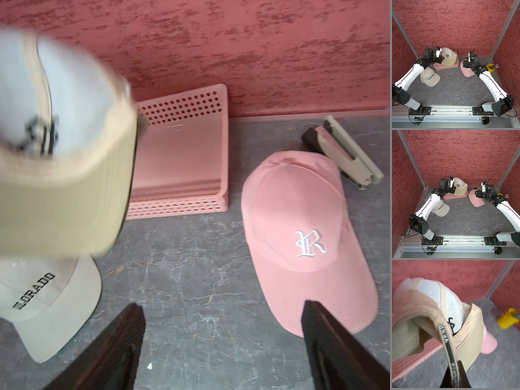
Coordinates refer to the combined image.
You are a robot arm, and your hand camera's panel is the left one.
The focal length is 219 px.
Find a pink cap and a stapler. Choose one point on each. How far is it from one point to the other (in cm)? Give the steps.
Pink cap: at (299, 236), depth ~ 29.7 cm
Stapler: at (348, 155), depth ~ 39.3 cm
Gap across the image ~ 16.9 cm
Depth gap = 39.3 - 29.7 = 9.6 cm
Straight-line distance = sqrt(gap across the image**2 + depth gap**2) = sqrt(16.9**2 + 9.6**2) = 19.4 cm
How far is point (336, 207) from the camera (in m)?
0.310
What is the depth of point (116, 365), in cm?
7.5
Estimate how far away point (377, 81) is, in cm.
41.8
